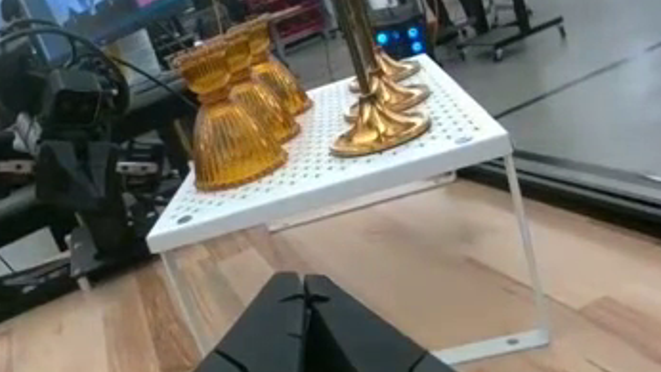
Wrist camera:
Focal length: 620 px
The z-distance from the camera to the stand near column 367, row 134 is 39.6 centimetres.
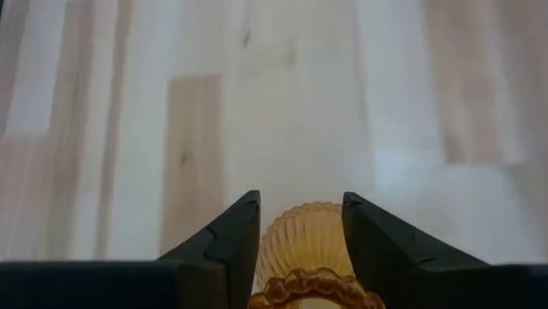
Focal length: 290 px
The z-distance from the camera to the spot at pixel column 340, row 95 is 19.1 centimetres.
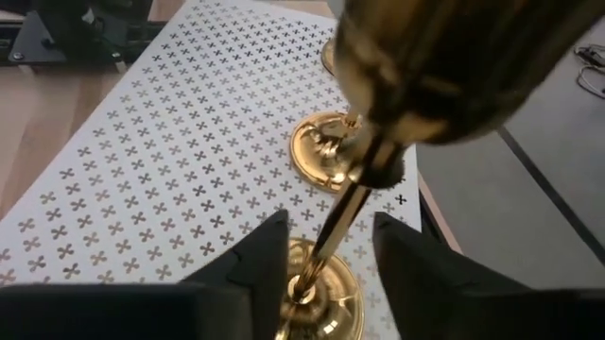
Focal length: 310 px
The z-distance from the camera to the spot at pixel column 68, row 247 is 14.8 centimetres.
